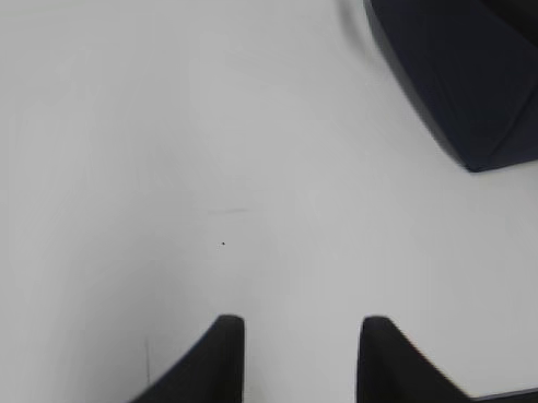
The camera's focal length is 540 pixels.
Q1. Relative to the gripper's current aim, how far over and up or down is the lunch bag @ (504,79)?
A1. Roughly 134 millimeters to the right and 34 millimeters up.

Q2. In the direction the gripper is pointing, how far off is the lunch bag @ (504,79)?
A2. That'd be 268 millimeters.

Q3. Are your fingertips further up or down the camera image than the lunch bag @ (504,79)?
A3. The fingertips are further down in the camera image.

